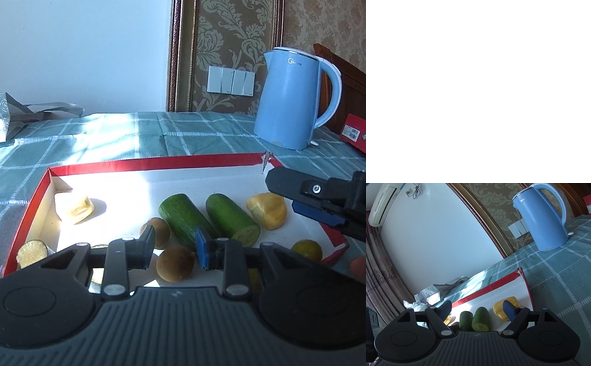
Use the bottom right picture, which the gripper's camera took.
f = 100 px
quick q: the cucumbers at (480, 319) under 10 centimetres from the cam? Reply YES or NO. -> NO
What distance separates the cucumbers at (480, 319) from the spot at (508, 256)? -> approx. 52.4 centimetres
What's the camera's distance to the spot at (452, 233)? -> approx. 73.2 centimetres
Distance of the spot at (420, 210) from camera < 30 centimetres? Reply YES or NO. -> NO
